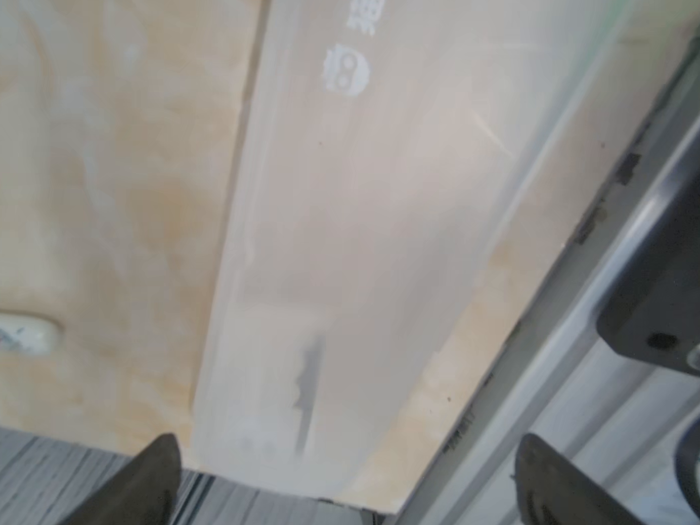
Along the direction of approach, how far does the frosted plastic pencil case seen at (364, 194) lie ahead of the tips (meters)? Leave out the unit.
0.042
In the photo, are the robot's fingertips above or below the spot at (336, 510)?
above
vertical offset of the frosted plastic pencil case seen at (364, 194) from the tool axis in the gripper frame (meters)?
0.053 up
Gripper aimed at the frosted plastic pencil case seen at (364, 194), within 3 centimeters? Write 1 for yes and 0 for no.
0
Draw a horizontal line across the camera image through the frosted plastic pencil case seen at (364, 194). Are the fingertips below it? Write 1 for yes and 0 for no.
1
